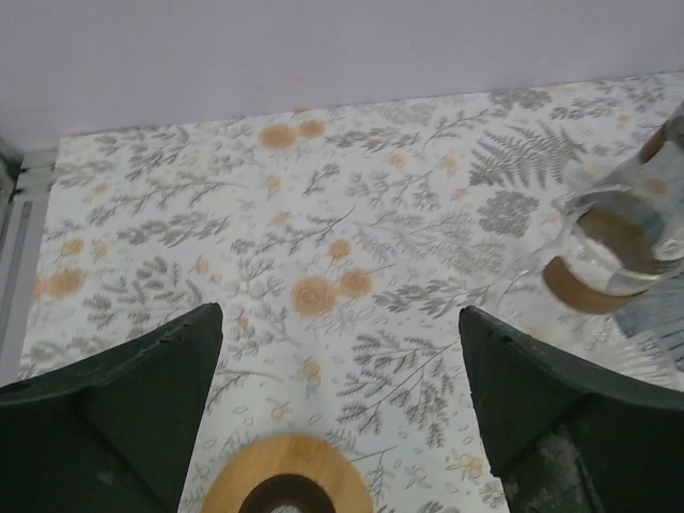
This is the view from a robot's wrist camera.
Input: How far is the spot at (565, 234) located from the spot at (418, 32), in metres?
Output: ~0.278 metres
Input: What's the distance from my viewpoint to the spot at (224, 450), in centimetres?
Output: ~31.0 centimetres
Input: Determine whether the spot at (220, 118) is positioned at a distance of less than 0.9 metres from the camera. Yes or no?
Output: yes
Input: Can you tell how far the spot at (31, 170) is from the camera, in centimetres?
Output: ~45.6 centimetres
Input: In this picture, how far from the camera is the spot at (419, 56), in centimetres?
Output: ~46.5 centimetres
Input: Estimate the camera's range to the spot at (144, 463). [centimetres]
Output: ~9.2 centimetres
